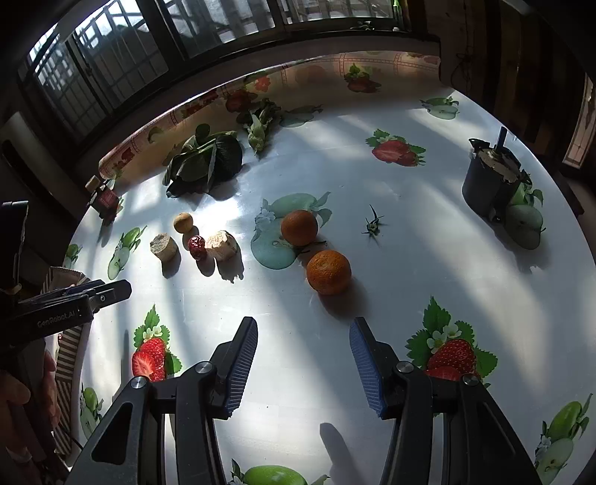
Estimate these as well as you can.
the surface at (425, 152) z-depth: 23.7 cm
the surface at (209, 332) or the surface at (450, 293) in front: the surface at (450, 293)
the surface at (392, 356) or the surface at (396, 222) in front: the surface at (392, 356)
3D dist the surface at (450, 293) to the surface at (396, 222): 8.1 cm
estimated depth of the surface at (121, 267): 26.1 cm
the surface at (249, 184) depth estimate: 26.8 cm
